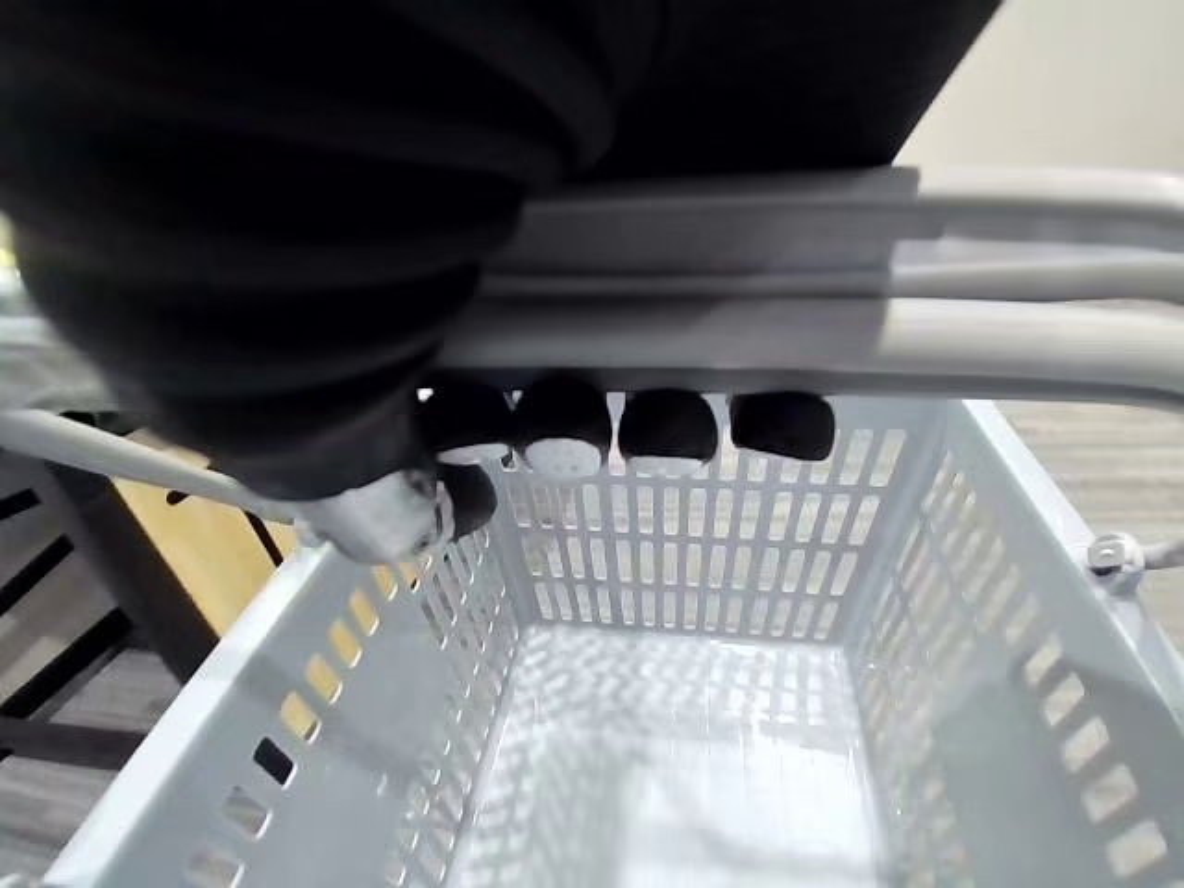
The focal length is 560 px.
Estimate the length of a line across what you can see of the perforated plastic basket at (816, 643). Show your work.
Physical size ~ 27.0 cm
Endpoints: (221, 643), (1164, 643)
Size in the image = 1164 - 221 = 943 px
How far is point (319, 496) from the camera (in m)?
0.073
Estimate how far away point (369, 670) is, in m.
0.228
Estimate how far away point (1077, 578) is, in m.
0.166
